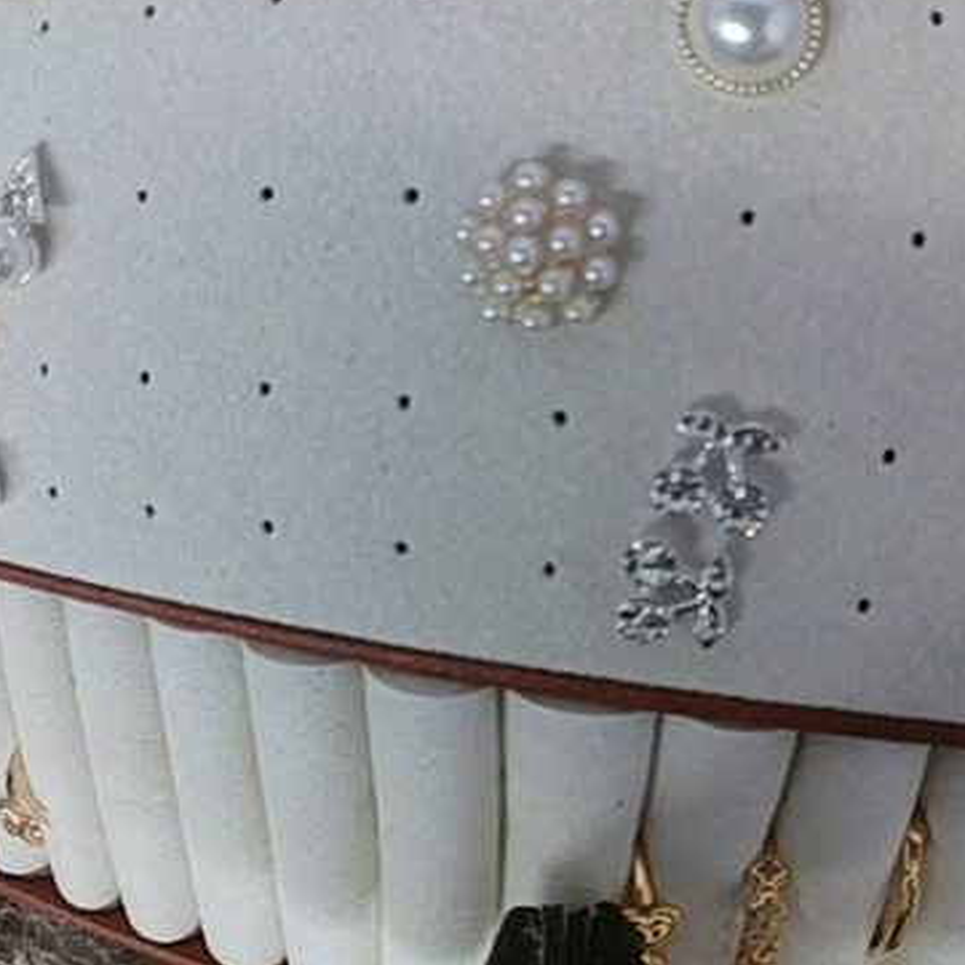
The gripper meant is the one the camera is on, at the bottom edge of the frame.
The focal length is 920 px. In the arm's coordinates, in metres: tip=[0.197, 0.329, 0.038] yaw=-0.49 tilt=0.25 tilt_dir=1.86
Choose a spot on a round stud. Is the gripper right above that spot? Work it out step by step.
Round stud: pixel (755, 22)
Where the gripper would land: (568, 920)
Gap right in the image ≈ 0.017 m
Gap up in the image ≈ 0.092 m
Image right, in the arm's axes = (cos(yaw), sin(yaw)) = (cos(-0.49), sin(-0.49)) = (0.882, -0.471)
Image up, in the arm's axes = (-sin(yaw), cos(yaw)) = (0.471, 0.882)
Move = gap right * image right + gap up * image up = 0.017 * (0.882, -0.471) + 0.092 * (0.471, 0.882) = (0.058, 0.073) m
Goal = tip + move = (0.197, 0.329) + (0.058, 0.073) = (0.255, 0.402) m
Length of the move = sqrt(0.058^2 + 0.073^2) = 0.093 m
Lined up (within 0.02 m)? 0.093 >= 0.02, so no
